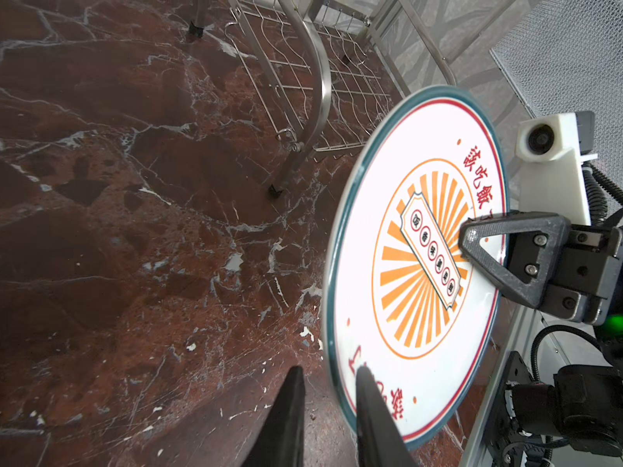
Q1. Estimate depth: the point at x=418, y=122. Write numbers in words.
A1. twelve centimetres

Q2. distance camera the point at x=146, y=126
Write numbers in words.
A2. twenty-eight centimetres

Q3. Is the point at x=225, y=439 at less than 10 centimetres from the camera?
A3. no

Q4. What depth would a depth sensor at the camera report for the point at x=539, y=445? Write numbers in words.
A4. thirty-eight centimetres

